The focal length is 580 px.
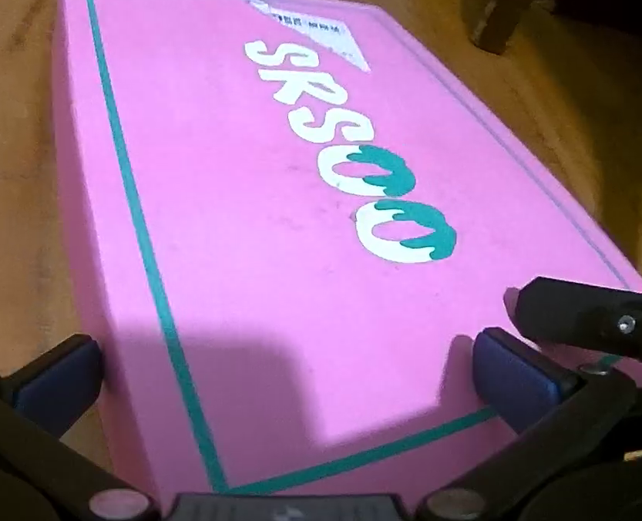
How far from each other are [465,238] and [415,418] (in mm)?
68

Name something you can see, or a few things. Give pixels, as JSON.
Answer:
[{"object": "pink lid", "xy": [318, 188]}]

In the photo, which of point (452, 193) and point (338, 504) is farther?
point (452, 193)

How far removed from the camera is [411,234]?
0.18 metres

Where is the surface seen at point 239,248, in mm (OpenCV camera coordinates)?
(-23, -3, 159)

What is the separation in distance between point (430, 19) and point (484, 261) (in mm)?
445

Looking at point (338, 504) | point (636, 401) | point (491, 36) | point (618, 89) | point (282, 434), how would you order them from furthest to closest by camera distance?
point (618, 89)
point (491, 36)
point (282, 434)
point (636, 401)
point (338, 504)

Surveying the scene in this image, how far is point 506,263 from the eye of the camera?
0.587ft

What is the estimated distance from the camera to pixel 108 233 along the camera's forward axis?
15.2 cm

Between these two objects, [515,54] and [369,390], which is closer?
[369,390]

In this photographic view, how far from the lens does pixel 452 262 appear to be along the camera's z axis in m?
0.17

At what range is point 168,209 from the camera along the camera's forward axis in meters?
0.16

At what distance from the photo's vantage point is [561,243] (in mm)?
189

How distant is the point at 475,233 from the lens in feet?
0.61

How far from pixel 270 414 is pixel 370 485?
1.11 inches

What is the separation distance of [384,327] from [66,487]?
10.3 centimetres

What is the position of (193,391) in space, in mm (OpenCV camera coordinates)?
(-29, 30, 126)

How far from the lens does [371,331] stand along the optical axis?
0.15 metres
